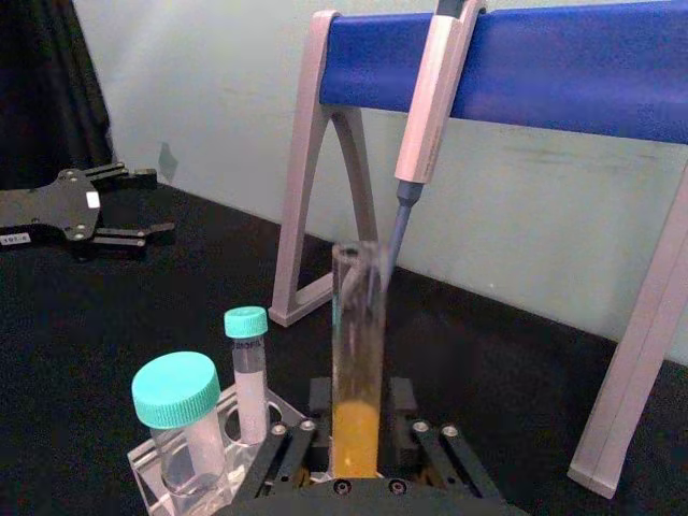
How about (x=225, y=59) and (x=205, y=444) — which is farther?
(x=225, y=59)

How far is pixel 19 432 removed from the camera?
298 mm

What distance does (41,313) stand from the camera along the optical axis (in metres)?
0.431

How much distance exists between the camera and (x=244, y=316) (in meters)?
0.213

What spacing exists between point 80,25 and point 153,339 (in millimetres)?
735

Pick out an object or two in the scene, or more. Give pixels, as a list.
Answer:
- test tube [358,324]

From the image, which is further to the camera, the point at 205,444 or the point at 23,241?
the point at 23,241

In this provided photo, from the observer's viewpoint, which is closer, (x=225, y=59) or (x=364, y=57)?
(x=364, y=57)

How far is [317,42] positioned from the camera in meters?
0.344

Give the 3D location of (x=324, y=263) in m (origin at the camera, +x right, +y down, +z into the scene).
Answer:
(-0.022, 0.007, 0.529)

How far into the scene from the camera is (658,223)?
0.341m

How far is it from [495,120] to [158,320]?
0.351 m

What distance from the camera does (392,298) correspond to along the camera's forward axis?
0.459 metres

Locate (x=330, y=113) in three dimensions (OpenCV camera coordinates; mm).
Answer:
(-10, -128, 372)

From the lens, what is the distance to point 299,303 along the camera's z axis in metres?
0.425

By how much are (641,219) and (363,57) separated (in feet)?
0.861

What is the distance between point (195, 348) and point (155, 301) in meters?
0.102

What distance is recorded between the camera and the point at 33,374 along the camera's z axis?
351 mm
